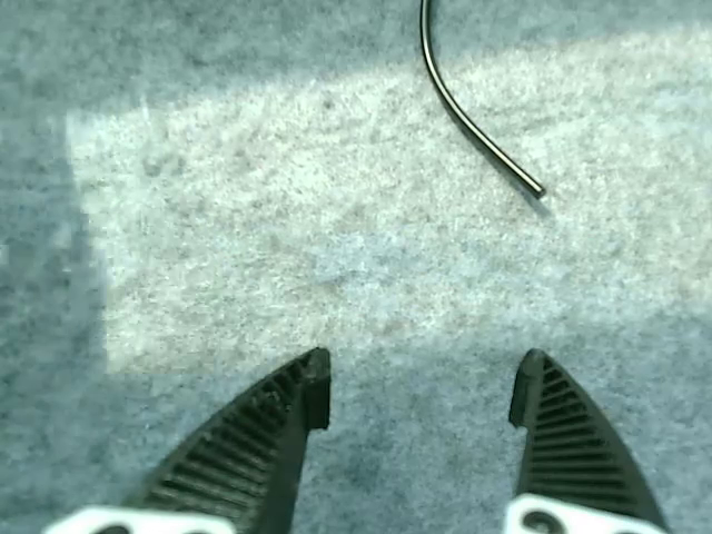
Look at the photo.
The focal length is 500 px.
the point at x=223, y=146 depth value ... 15.2 cm
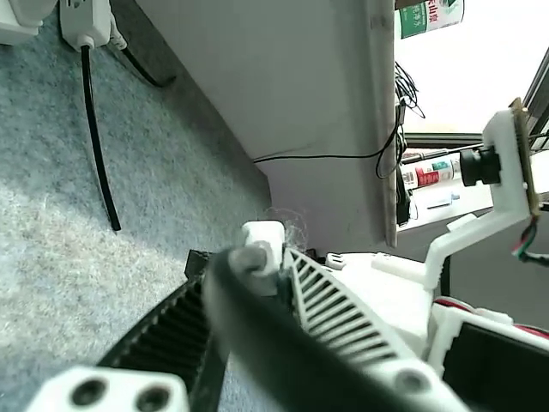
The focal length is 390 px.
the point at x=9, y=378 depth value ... 16.3 cm
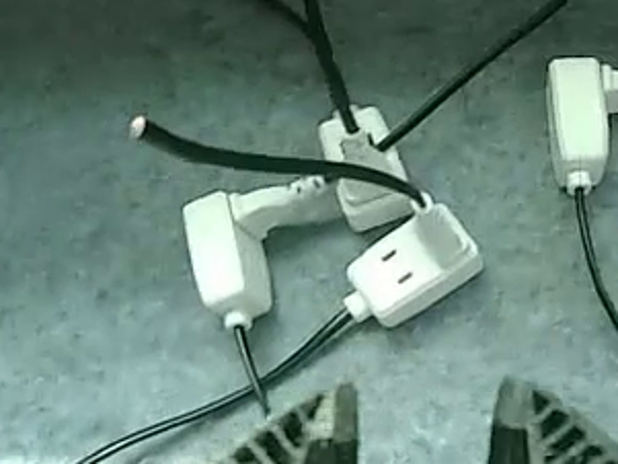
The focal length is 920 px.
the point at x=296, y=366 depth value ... 37.6 cm
